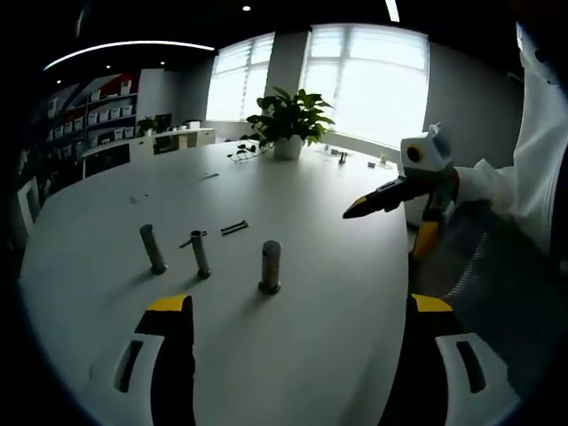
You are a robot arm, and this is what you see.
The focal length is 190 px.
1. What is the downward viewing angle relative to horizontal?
28°
